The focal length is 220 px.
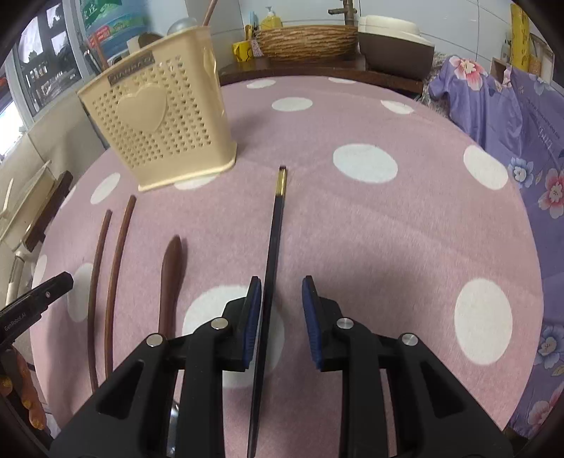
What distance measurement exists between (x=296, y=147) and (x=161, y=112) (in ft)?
0.497

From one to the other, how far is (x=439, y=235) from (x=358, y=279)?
3.32 inches

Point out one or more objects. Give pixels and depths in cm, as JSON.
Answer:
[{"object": "tabletop", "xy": [405, 229], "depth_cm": 15.4}, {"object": "holder", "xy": [158, 123], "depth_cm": 16.8}, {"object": "dark brown handle", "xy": [171, 278], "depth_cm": 14.5}, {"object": "black chopstick", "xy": [273, 242], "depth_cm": 16.3}]

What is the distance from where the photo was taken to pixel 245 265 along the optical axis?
15.4 centimetres

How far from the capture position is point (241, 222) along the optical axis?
17.9 cm

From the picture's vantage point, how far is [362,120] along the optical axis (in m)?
0.267

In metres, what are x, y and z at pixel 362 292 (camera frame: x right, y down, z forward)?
(0.053, 0.042, 0.130)

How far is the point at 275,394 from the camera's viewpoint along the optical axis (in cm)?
9.8

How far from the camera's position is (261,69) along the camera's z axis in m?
0.575

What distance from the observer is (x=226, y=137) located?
217 millimetres

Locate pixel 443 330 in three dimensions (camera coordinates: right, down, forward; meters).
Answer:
(0.108, 0.068, 0.102)

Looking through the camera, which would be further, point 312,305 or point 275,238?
point 275,238

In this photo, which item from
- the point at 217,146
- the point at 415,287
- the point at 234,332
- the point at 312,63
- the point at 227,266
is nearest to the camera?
the point at 234,332

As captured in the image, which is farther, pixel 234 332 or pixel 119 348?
pixel 119 348

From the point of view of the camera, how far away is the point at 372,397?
4.1 centimetres

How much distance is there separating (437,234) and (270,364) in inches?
6.31

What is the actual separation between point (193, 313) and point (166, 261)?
0.047m

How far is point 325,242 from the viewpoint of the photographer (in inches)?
6.20
